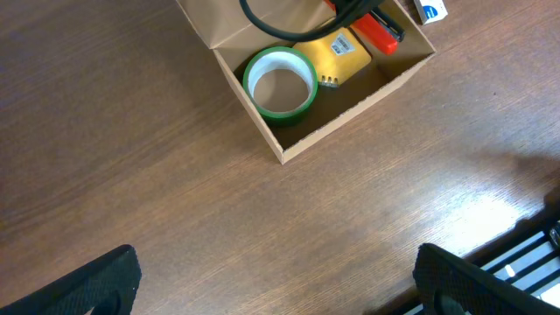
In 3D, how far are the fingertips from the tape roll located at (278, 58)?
312 mm.
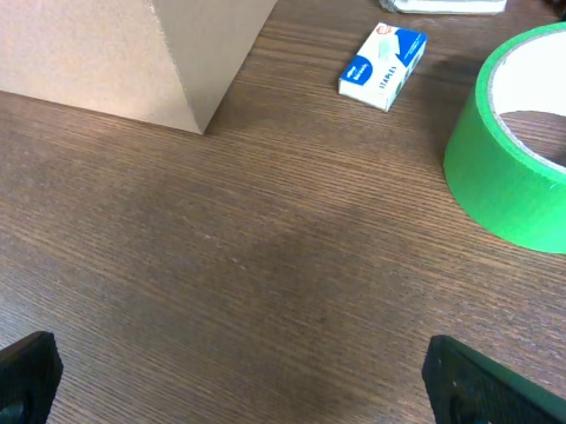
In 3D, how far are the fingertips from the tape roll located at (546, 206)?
136 mm.
